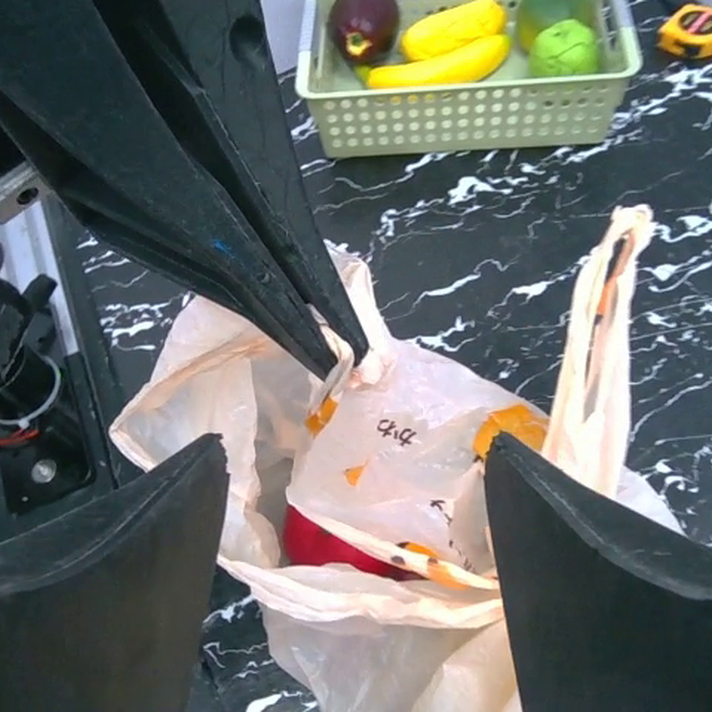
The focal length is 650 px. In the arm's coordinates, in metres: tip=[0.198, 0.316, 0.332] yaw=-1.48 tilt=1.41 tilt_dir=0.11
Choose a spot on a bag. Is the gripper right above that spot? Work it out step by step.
Bag: at (359, 445)
Spot straight below the gripper: (399, 586)
Error right in the image ≈ -0.018 m
Error up in the image ≈ 0.074 m
Image right, in the arm's axes = (cos(yaw), sin(yaw)) = (cos(-1.48), sin(-1.48)) = (0.091, -0.996)
Image up, in the arm's axes = (-sin(yaw), cos(yaw)) = (0.996, 0.091)
Move = error right × image right + error up × image up = -0.018 × (0.091, -0.996) + 0.074 × (0.996, 0.091) = (0.072, 0.025) m
Goal = tip + move = (0.198, 0.316) + (0.072, 0.025) = (0.270, 0.341) m
Length of the move = √(0.072² + 0.025²) = 0.076 m
Lined up (within 0.02 m)? 0.076 ≥ 0.02, so no
